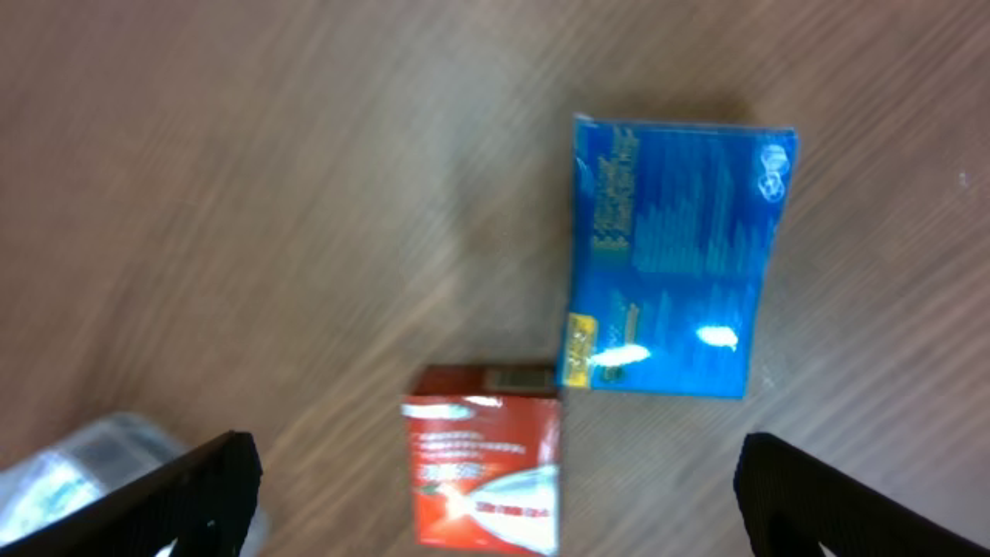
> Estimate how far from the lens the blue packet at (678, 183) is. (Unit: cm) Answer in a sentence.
The blue packet at (678, 183) has a depth from the camera of 19.3 centimetres.
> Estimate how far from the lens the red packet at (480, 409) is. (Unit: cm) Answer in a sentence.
The red packet at (480, 409) has a depth from the camera of 22.8 centimetres.
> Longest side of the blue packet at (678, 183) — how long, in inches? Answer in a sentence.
The estimated length of the blue packet at (678, 183) is 4.3 inches.
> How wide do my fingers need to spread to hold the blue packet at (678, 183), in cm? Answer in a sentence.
A gripper closing on the blue packet at (678, 183) needs an opening of about 7.5 centimetres.
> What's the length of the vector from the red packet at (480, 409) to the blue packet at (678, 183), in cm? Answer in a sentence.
The distance separating the red packet at (480, 409) and the blue packet at (678, 183) is roughly 12.8 centimetres.
